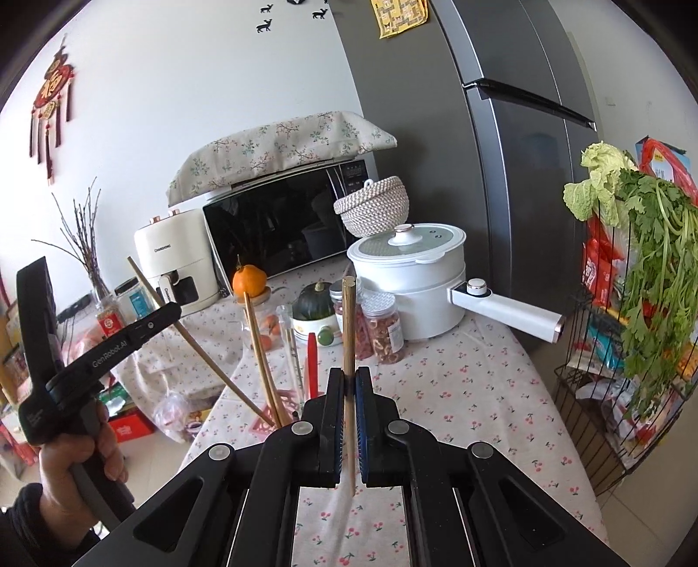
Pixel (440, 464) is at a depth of 6 cm.
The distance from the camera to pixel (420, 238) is 49 cm.
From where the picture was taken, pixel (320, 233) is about 70 cm away.
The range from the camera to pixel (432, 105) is 54 cm.
